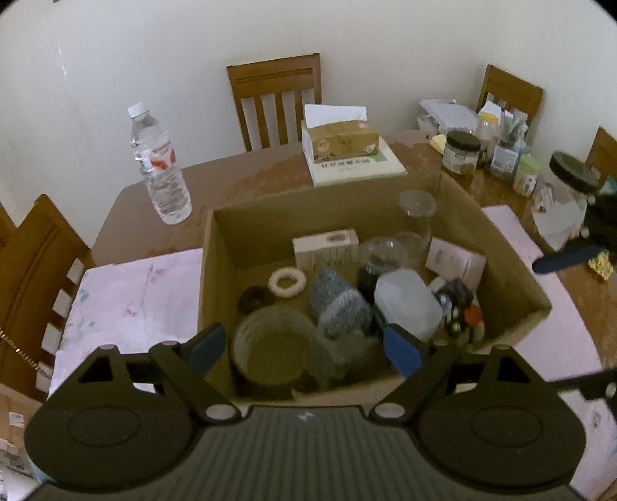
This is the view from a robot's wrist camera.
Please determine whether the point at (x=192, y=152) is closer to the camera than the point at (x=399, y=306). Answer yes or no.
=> no
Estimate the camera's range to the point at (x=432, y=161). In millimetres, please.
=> 542 millimeters
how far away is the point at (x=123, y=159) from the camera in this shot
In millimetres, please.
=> 1147 millimeters
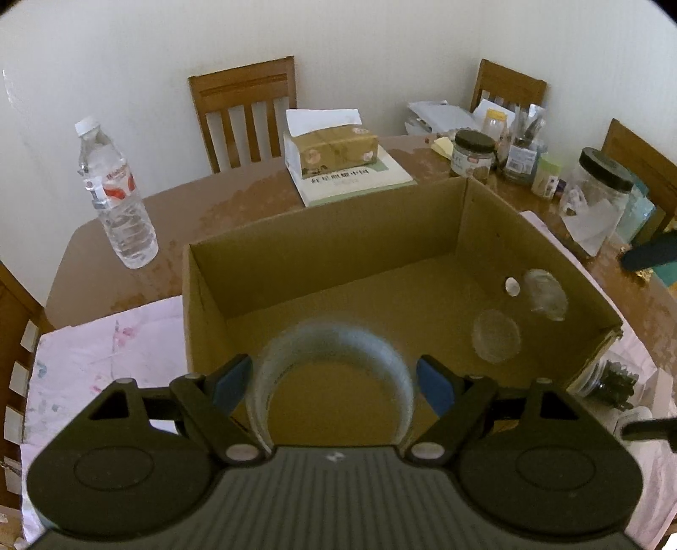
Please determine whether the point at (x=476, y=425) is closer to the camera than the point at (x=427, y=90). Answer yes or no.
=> yes
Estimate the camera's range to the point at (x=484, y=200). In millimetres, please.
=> 287 millimeters
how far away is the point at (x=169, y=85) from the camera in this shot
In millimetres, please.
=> 848 millimeters
